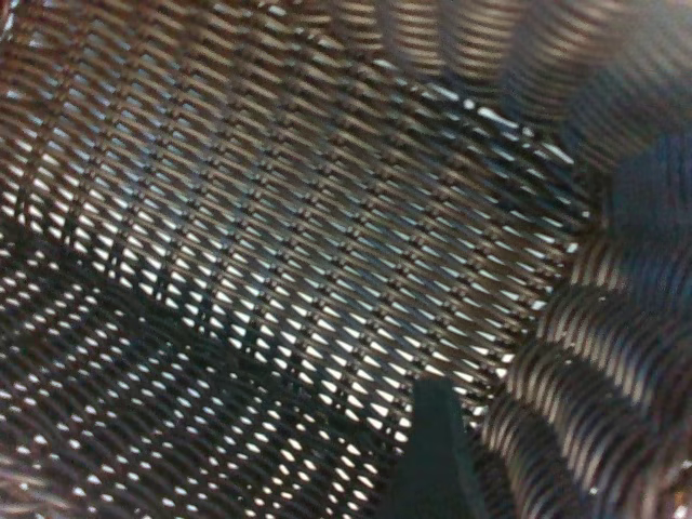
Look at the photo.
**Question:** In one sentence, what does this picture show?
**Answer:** It shows a close-up of the inside of what looks like a dark brown woven basket, with light coming through the gaps.

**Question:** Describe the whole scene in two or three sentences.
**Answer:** The view is filled with dark brown woven strands, seen close up, with light showing through many small gaps. The weave forms surfaces that meet at angles, like the inside of a basket. A dark, blurry shape that may be part of a gripper sticks up from the bottom edge.

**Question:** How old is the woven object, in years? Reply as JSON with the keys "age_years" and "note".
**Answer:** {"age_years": null, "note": "The age can't be told from the photo."}

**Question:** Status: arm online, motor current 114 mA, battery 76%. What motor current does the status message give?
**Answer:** 114 mA

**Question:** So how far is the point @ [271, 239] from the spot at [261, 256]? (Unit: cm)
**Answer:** 1.1 cm

